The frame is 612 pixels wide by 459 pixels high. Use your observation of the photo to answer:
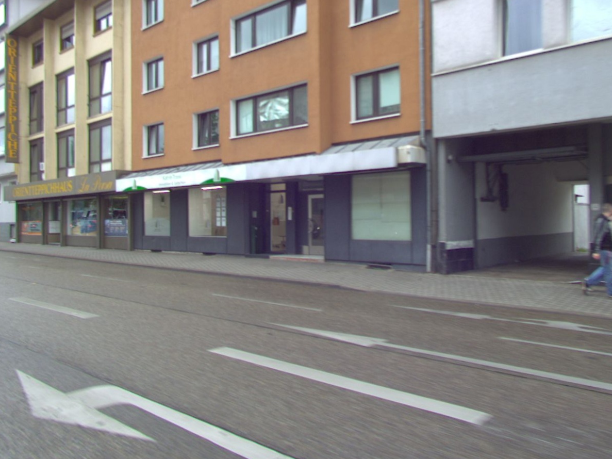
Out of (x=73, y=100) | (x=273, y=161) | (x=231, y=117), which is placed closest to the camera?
(x=273, y=161)

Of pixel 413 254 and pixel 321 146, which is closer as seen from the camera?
pixel 413 254

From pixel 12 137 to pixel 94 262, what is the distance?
15.3 m

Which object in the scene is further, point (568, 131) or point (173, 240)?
point (173, 240)

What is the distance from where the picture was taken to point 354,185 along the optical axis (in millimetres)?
15069

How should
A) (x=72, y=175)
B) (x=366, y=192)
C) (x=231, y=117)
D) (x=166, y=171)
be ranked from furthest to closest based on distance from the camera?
(x=72, y=175) > (x=166, y=171) > (x=231, y=117) > (x=366, y=192)

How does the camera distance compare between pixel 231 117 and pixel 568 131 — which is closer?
pixel 568 131

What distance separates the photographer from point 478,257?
1439cm

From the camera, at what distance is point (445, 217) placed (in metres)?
13.1

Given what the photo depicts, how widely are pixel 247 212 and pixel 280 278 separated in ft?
16.5

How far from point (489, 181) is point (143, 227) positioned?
48.4 feet

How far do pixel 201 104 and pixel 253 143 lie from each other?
393 centimetres

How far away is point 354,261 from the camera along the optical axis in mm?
15014

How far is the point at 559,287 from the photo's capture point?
10869 mm

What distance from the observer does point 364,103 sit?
15.0m

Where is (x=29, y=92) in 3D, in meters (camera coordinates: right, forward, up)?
(-17.16, 31.55, 8.27)

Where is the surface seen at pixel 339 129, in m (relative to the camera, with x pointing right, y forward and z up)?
(0.99, 15.14, 2.89)

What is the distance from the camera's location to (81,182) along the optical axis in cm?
2480

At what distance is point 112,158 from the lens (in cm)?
2458

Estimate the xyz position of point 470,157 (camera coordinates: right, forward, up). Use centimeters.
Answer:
(425, 1325, 182)

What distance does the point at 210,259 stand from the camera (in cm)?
1865

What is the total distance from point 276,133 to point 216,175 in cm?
283

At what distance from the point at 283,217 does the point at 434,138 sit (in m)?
9.25
